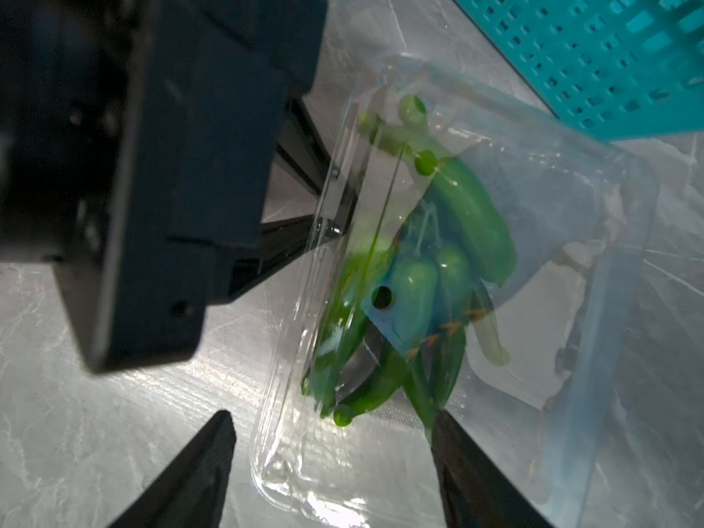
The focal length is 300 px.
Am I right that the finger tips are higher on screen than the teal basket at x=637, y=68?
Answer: No.
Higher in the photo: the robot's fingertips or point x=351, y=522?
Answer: In the photo, the robot's fingertips appear higher than point x=351, y=522.
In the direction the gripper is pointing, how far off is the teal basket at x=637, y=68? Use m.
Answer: 0.099 m along the approach axis.
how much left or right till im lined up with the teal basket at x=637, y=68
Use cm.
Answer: Something like 14.2 cm to the right.
